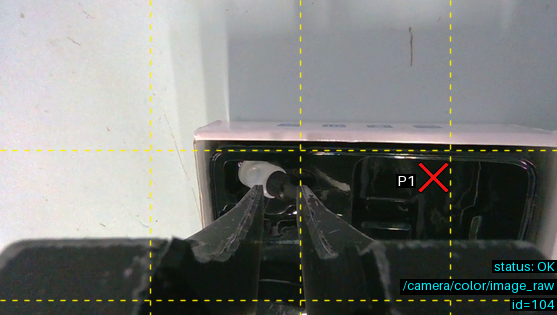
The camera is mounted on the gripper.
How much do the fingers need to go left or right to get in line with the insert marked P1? 4.2 inches to the right
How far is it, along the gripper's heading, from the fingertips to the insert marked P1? ~1.3 inches
